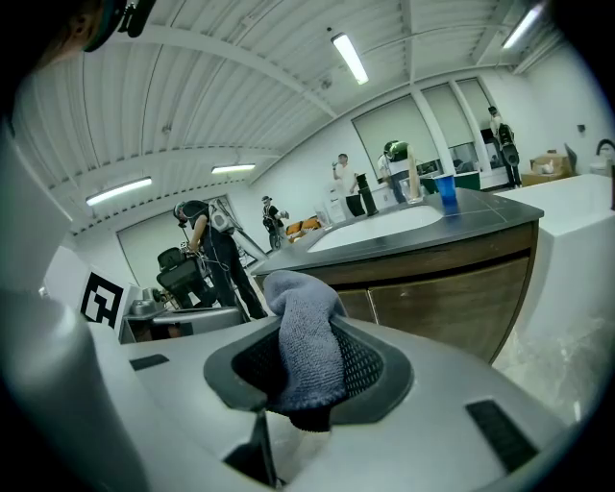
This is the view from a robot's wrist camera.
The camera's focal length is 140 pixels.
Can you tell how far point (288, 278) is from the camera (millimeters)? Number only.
114

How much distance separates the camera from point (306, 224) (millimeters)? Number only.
4156

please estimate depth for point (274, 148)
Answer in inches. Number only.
142.8

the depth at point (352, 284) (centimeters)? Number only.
33.7

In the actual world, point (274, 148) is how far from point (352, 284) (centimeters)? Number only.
448.9

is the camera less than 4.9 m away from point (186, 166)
yes

